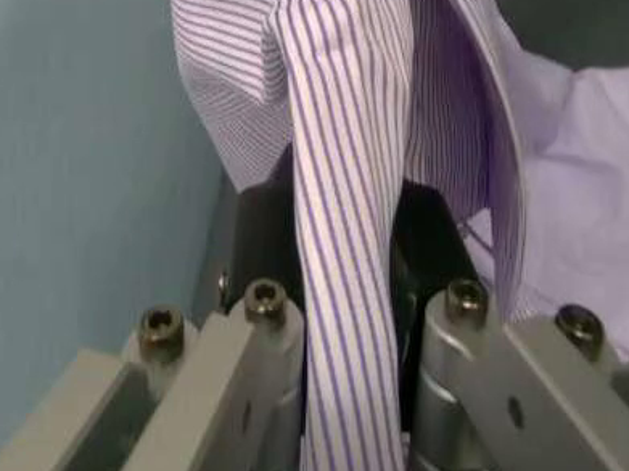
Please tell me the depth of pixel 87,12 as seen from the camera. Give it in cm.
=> 56.8 centimeters
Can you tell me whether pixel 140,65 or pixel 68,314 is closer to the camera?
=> pixel 68,314
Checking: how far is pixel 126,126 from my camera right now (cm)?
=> 61.3 centimeters
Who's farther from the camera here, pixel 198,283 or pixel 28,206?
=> pixel 198,283
